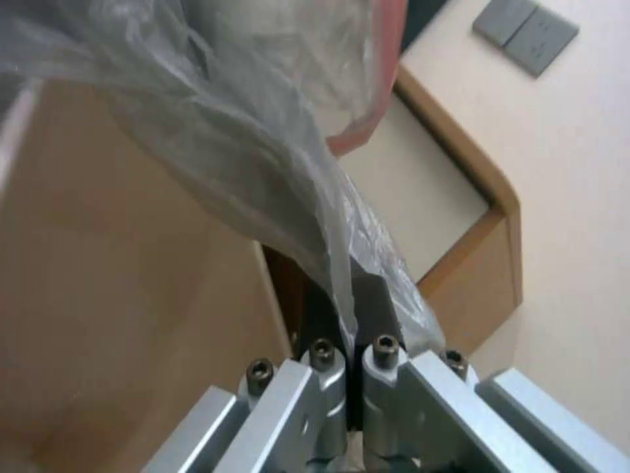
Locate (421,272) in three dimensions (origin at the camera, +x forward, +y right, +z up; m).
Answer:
(0.297, 0.099, -0.024)

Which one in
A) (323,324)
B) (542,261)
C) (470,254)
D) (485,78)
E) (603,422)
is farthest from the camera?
(485,78)

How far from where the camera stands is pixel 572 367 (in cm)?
48.0

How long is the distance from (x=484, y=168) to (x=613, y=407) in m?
0.396

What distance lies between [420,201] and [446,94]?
19.36 inches

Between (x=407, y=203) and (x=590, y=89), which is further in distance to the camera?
(x=590, y=89)

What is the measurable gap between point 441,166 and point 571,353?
14.80 inches

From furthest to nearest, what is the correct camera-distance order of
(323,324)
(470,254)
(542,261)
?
(542,261) > (470,254) > (323,324)

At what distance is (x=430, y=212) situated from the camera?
0.994 ft

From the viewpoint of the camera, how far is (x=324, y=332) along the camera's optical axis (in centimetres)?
10.3

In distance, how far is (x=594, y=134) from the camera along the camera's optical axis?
540mm

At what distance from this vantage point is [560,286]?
513mm

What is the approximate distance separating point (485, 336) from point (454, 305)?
23.5 centimetres

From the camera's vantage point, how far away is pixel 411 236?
0.309 metres

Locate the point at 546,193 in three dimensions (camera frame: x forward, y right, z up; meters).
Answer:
(0.557, 0.408, 0.059)

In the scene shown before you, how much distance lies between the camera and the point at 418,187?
0.315 m

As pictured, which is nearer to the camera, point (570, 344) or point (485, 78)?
point (570, 344)

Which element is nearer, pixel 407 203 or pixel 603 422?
pixel 407 203

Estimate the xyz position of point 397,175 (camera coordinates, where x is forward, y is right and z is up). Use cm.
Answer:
(33.2, 8.5, 4.9)

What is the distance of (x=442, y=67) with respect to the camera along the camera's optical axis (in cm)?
73.3

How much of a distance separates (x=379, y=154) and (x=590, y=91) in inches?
19.04

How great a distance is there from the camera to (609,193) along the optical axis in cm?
50.9

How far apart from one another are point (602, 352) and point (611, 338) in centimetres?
2.0
